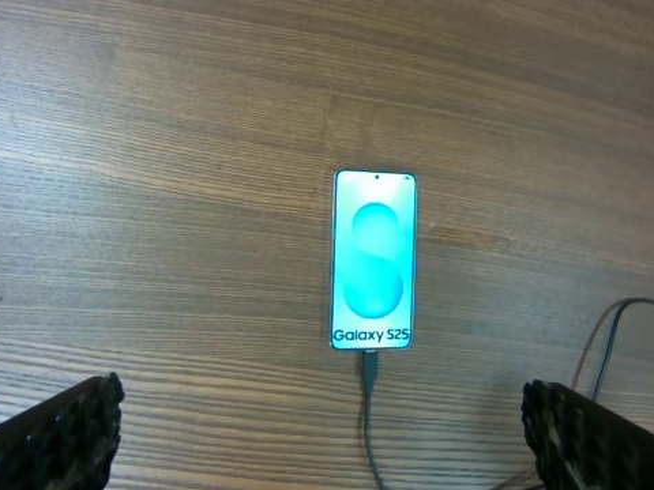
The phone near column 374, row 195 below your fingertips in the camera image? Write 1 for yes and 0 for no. 0
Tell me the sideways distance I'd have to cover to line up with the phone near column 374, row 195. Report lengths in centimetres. right: 3.5
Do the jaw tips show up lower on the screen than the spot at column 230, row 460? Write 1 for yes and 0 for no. 0
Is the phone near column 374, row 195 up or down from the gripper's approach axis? down
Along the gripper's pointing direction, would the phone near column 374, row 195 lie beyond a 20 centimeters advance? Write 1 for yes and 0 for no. 1
